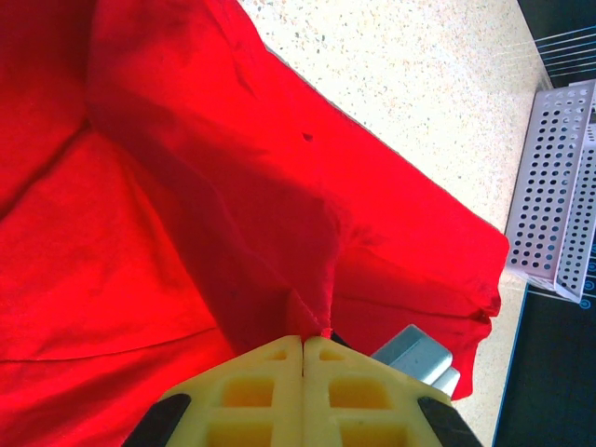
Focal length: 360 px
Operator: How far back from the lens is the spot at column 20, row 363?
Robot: 162 millimetres
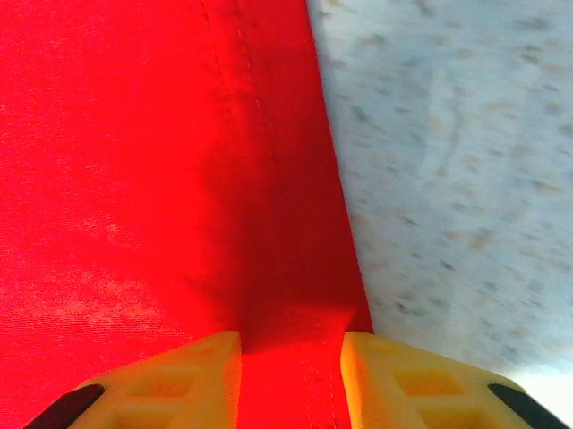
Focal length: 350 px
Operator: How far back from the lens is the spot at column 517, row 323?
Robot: 82 millimetres
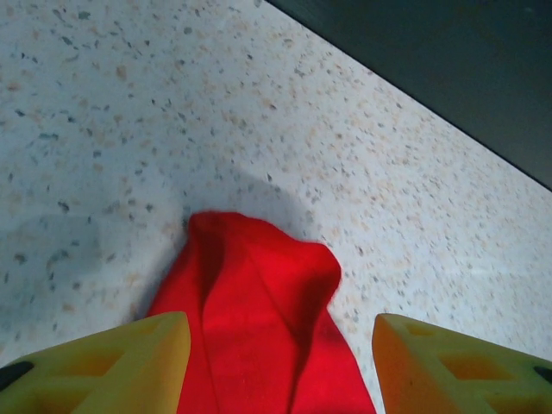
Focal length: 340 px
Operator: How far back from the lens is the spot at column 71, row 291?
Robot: 105 millimetres
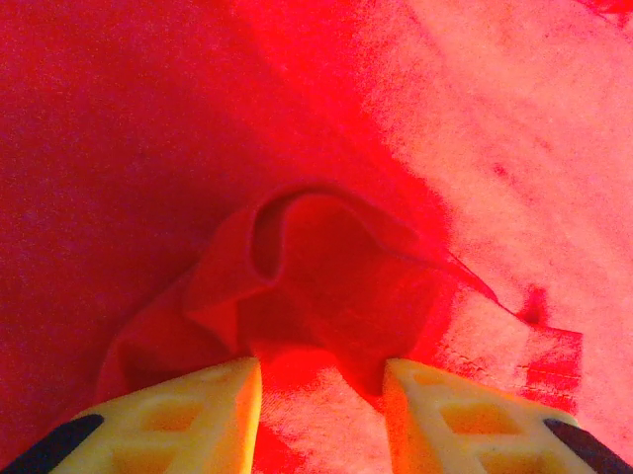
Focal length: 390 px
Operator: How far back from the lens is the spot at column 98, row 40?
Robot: 80 millimetres
